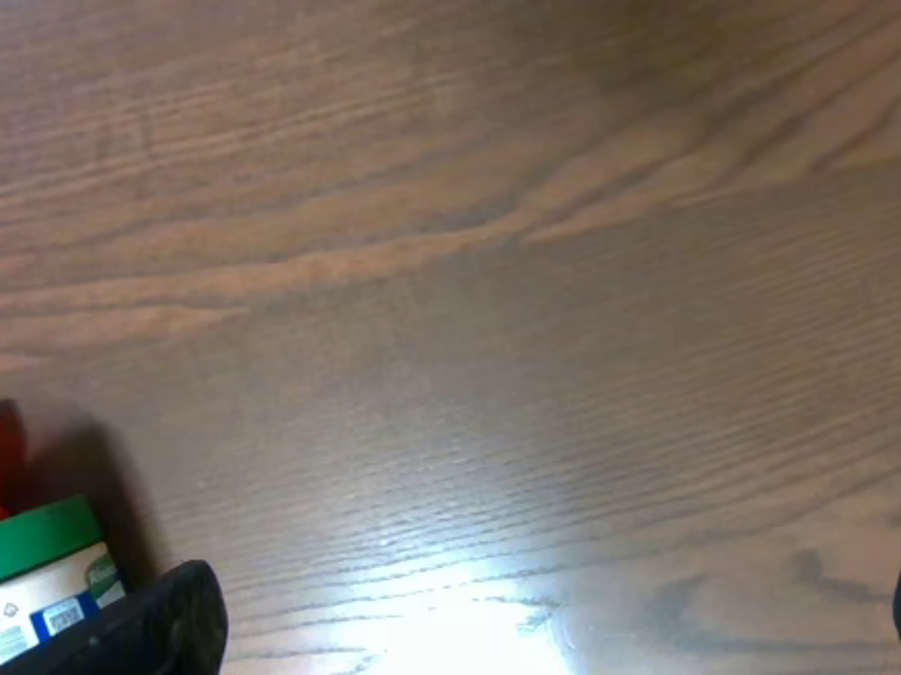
how far in front of the tool tip is the barcode located at column 9, row 634, along the approach About 5.1 in, forward only.
Give the two-axis move, ignoring depth, that centers the gripper on the barcode located at column 9, row 634. Just 8.8 in to the left and 5.6 in down.
